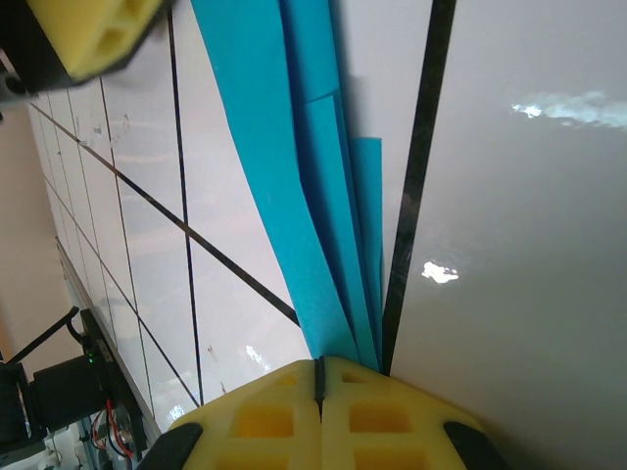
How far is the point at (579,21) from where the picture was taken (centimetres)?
4.3

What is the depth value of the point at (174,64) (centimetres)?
12.6

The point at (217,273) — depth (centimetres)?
13.8

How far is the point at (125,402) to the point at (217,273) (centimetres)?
29.4

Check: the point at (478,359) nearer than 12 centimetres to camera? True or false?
true

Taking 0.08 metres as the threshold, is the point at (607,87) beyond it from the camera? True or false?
false

